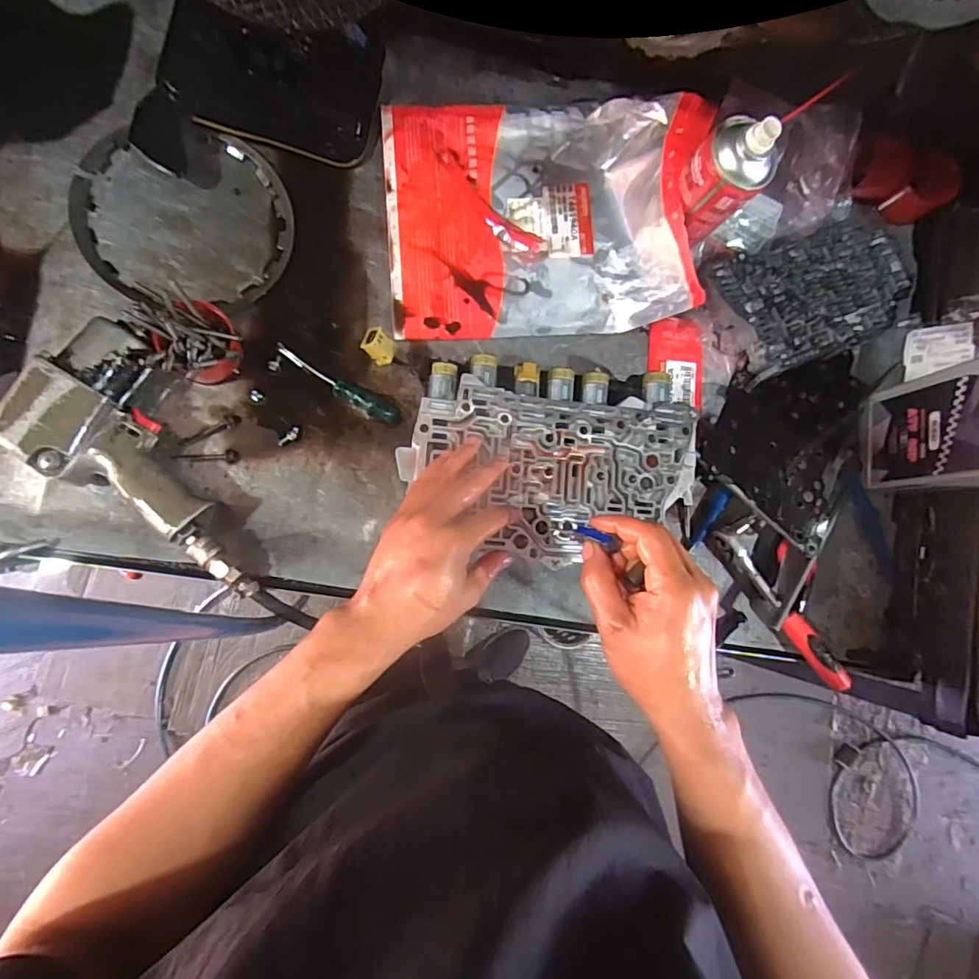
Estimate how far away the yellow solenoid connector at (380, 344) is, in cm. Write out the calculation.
Edge pixels: (365, 333), (393, 362)
Actual span across the view ≈ 3.8 cm
Span in pixels = sqrt((393 - 365)^2 + (362 - 333)^2) = 40 px
Focal length ≈ 530 px
Distance from the camera = focal length * actual span / span in pixels = 530 * 3.8 / 40 = 50.4 cm
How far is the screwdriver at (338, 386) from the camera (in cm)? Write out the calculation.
Edge pixels: (276, 354), (401, 418)
Actual span across the view ≈ 14.2 cm
Span in pixels = sqrt((401 - 276)^2 + (418 - 354)^2) = 140 px
Distance from the camera = focal length * actual span / span in pixels = 530 * 14.2 / 140 = 53.8 cm
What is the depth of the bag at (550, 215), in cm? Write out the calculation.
Edge pixels: (381, 127), (712, 127)
Actual span across the view ≈ 33.9 cm
Span in pixels = 712 - 381 = 331 px
Distance from the camera = focal length * actual span / span in pixels = 530 * 33.9 / 331 = 54.3 cm
